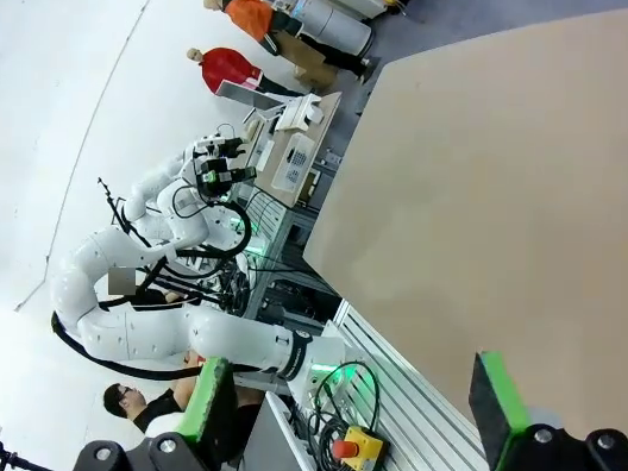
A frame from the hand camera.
Estimate the true distance between the surface at (88, 371) and the surface at (500, 388). 344 cm
Taking depth into account, what's the distance between the surface at (554, 148) and the surface at (169, 49)? 353 cm
distance from camera to the surface at (554, 148)? 50 cm
